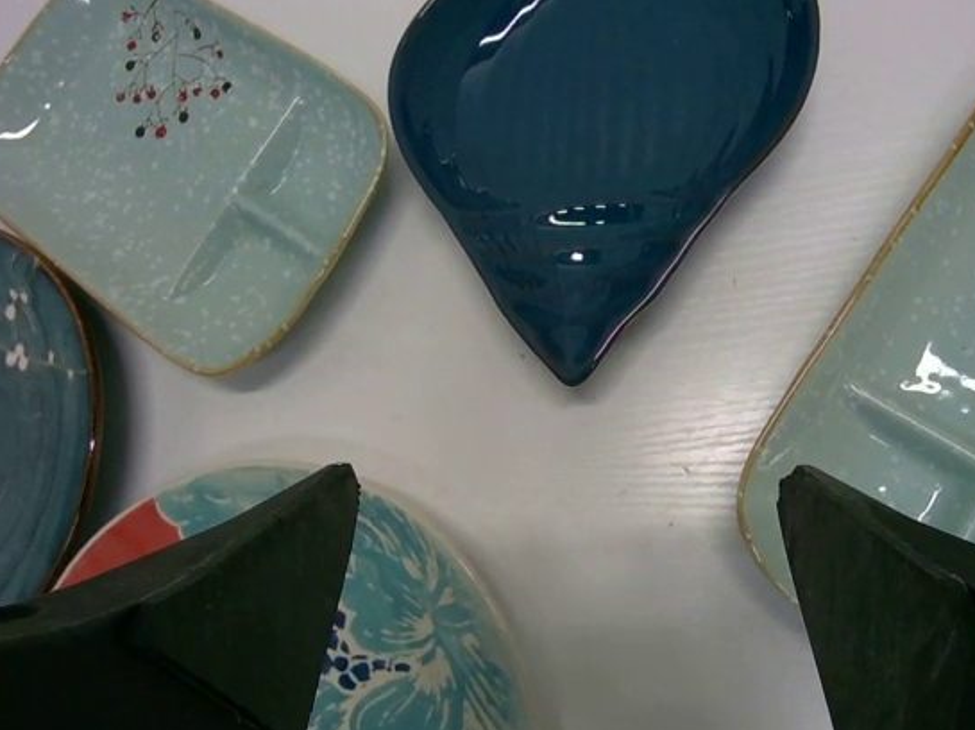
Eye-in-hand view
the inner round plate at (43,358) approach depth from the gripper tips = 12.6 centimetres
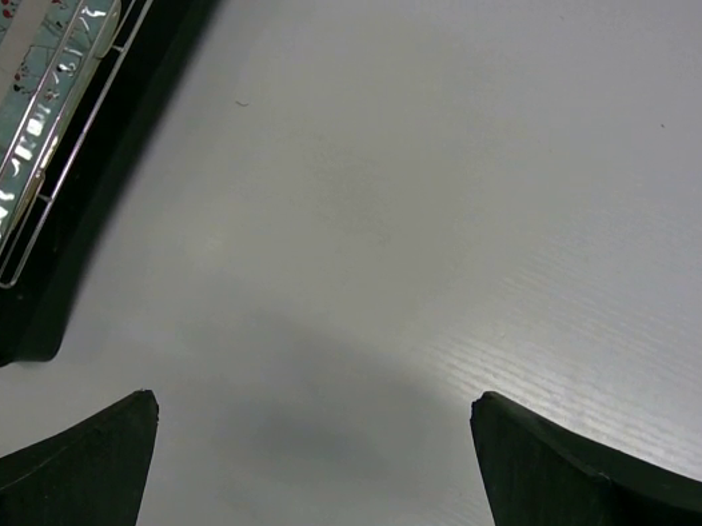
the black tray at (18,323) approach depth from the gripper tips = 15.3 centimetres
